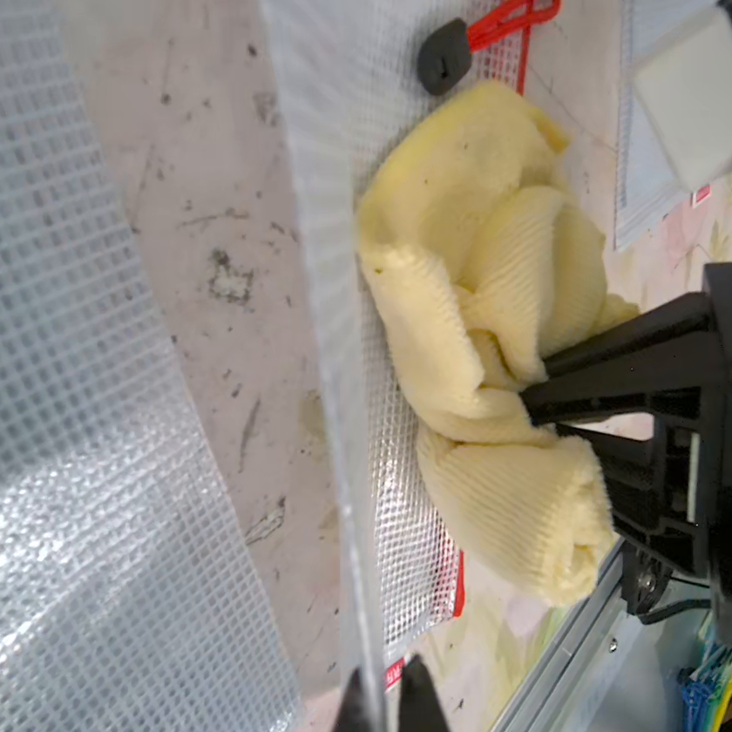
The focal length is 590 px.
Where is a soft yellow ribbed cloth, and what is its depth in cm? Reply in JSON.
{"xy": [481, 245], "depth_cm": 16.8}
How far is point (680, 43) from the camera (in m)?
0.12
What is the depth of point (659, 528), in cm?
17.3
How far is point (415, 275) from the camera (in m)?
0.14
